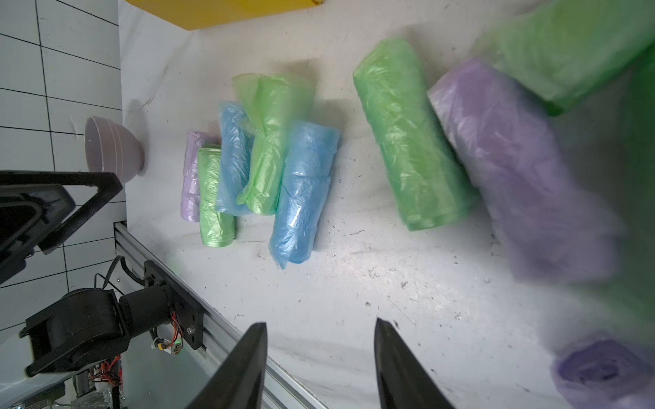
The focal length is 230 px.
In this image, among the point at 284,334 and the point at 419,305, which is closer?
the point at 419,305

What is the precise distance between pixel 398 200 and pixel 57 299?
29.79 inches

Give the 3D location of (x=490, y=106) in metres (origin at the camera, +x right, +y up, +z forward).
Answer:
(0.081, 0.043, 0.109)

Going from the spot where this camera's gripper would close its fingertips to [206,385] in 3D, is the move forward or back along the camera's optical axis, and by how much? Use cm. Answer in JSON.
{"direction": "back", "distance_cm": 3.1}

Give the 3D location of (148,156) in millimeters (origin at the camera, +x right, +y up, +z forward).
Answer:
(-309, 81, 413)

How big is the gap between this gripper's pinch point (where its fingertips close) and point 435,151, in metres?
0.103

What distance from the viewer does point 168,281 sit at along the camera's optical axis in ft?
1.252

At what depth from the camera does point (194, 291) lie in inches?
13.85

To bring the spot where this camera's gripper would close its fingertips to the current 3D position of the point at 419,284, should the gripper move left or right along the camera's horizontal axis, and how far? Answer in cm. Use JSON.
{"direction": "right", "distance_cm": 6.9}

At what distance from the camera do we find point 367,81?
140mm

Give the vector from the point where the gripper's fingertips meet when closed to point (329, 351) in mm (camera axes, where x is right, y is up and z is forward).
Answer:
(9, -76, 116)

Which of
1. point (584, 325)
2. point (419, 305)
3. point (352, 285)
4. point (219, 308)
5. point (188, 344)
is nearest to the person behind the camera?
point (584, 325)

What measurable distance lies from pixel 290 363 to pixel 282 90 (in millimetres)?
247

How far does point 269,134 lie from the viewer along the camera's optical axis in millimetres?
185

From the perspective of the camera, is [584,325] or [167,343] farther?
[167,343]

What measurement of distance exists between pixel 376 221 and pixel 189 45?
12.95 inches

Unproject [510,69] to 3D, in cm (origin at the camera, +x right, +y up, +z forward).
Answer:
(8.7, 5.7, 10.4)

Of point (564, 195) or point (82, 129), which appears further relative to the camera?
point (82, 129)

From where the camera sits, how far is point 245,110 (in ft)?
0.647

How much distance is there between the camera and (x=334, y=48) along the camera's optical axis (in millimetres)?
185

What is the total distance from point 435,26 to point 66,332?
465mm

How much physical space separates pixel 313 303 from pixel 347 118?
158mm

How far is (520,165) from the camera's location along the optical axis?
0.103m

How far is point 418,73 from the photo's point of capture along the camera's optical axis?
13.0 centimetres

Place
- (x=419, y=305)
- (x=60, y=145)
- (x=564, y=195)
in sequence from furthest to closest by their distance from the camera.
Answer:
(x=60, y=145), (x=419, y=305), (x=564, y=195)

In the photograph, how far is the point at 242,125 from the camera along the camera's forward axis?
0.648ft

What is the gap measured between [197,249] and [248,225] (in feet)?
0.409
